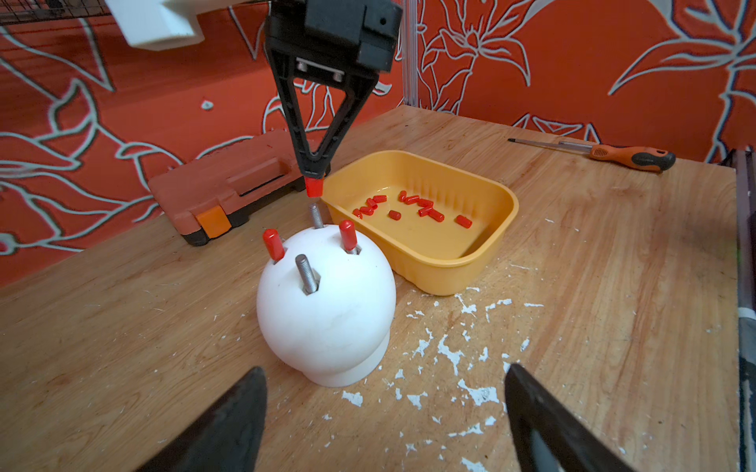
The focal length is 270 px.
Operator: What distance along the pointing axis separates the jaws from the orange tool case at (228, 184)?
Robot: 34 centimetres forward.
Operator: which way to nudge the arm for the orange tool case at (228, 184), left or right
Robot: Pretty sure it's left.
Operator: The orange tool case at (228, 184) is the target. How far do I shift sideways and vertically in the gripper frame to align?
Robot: You'd move 24 centimetres left and 4 centimetres down.
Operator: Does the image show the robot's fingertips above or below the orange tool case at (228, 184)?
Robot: In the image, the robot's fingertips are below the orange tool case at (228, 184).
